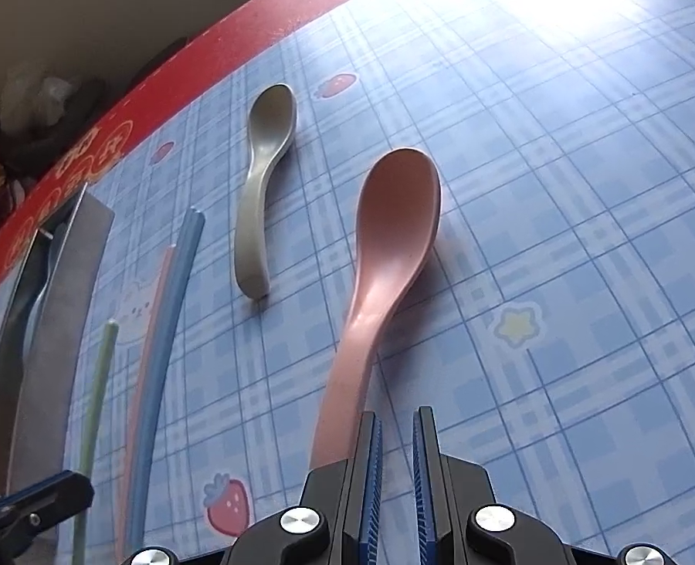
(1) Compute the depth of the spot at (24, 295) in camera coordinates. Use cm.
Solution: 35.0
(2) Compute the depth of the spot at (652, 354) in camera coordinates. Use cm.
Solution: 12.6
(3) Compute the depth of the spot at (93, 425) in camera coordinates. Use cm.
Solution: 25.4
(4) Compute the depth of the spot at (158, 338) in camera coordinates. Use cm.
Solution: 24.8
